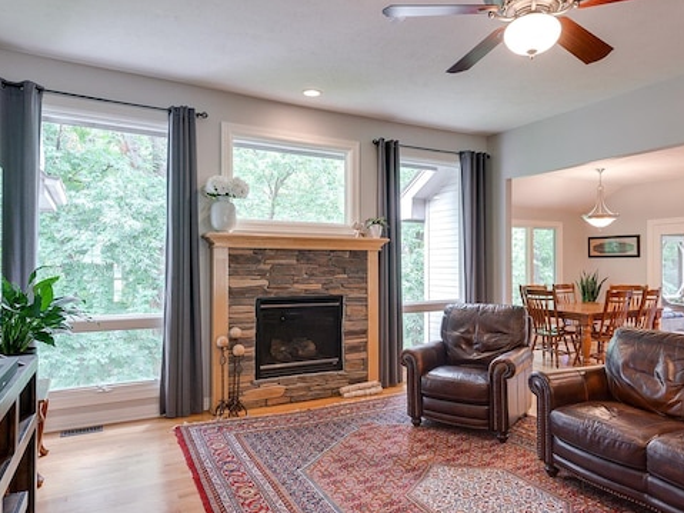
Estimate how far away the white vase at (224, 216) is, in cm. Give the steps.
Opposite edges: (223, 197), (223, 232)
Real size ≈ 30.4 cm
Size in the image = 232 - 197 = 35 px
Focal length ≈ 490 px
Depth = focal length * real size / size in the image = 490 * 30.4 / 35 = 425.6 cm
